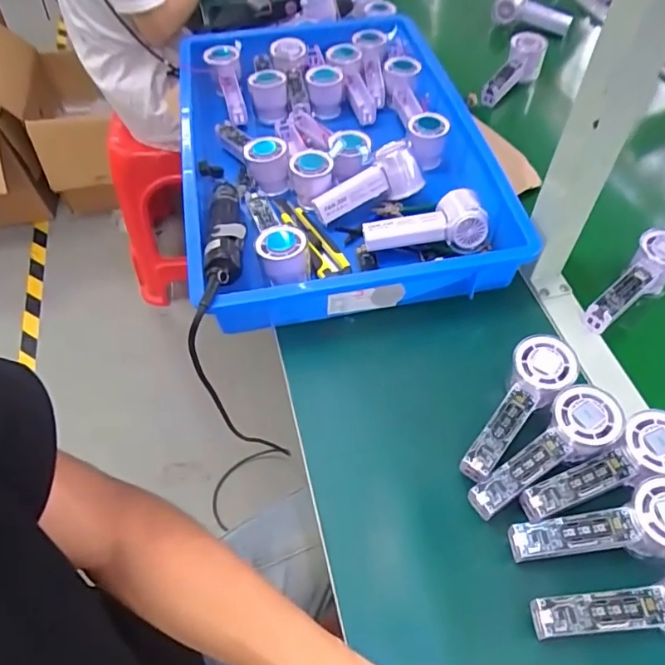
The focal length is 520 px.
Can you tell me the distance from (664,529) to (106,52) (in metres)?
1.320

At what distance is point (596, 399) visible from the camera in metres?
0.451

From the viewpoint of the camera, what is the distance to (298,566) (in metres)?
0.599

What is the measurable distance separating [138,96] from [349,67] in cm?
65.3

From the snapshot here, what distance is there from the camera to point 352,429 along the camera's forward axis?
2.065 ft

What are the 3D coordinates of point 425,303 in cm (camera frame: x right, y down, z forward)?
(10.8, -3.3, 59.6)

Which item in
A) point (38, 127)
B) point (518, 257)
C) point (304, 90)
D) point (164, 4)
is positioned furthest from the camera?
point (38, 127)

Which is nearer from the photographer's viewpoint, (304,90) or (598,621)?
(598,621)

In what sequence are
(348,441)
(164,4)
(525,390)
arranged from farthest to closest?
(164,4)
(348,441)
(525,390)

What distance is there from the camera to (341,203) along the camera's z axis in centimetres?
65.8

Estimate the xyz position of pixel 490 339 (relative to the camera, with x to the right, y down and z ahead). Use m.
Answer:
(0.183, 0.009, 0.594)

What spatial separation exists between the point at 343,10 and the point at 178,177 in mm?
604

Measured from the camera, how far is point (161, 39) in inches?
45.75

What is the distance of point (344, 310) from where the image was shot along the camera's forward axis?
0.582m

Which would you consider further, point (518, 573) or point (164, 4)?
point (164, 4)

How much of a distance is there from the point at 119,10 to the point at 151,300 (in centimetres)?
87.5

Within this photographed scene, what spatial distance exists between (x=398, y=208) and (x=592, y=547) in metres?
0.442

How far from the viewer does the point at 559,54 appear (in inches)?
40.60

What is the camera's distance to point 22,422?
0.317 m

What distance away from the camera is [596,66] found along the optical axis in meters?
0.413

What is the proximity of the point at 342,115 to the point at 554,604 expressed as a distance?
731mm

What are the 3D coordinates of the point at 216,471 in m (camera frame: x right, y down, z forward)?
(-0.309, 0.373, 1.400)
